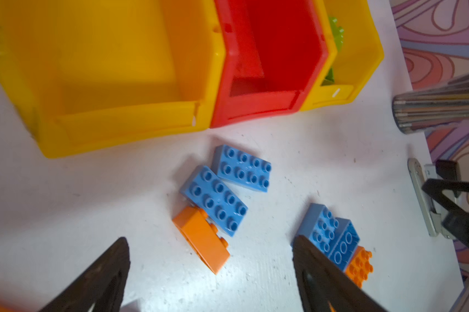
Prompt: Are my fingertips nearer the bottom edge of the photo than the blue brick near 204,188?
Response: Yes

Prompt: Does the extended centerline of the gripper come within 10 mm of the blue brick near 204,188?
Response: No

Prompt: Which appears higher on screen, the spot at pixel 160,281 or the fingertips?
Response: The fingertips

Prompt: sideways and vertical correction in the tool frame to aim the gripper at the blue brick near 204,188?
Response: Left by 3 mm, down by 24 mm

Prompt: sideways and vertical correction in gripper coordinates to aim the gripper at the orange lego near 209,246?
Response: Right by 1 mm, down by 52 mm

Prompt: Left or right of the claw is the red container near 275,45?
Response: Right

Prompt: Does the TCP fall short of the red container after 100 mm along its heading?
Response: Yes

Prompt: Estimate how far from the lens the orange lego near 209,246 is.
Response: Approx. 154 mm

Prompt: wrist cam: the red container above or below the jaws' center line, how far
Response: Up by 86 mm

